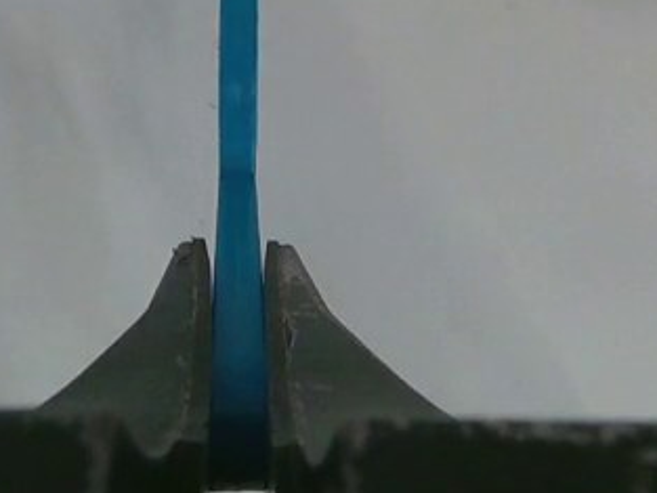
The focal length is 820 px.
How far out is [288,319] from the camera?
109mm

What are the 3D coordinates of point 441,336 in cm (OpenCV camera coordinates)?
(4.6, 3.6, 35.0)

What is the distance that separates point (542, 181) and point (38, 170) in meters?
0.209

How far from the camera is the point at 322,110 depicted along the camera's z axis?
0.326 m

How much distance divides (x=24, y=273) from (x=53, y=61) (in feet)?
0.317

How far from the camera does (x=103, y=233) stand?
350 millimetres

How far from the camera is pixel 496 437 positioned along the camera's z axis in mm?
43

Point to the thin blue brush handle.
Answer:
(236, 103)

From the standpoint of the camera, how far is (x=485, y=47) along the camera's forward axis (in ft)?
1.030

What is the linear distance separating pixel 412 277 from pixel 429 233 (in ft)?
0.065

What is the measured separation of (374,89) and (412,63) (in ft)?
0.058

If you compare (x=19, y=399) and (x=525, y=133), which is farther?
(x=19, y=399)

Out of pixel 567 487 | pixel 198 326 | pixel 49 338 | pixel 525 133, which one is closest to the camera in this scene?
pixel 567 487

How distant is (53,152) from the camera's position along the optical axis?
342 millimetres

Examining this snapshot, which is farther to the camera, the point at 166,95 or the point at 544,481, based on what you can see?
the point at 166,95

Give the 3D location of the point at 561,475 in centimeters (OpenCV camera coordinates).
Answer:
(1.1, 1.1, 4.2)

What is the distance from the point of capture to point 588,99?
316 mm

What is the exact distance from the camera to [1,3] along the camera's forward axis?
1.067 ft
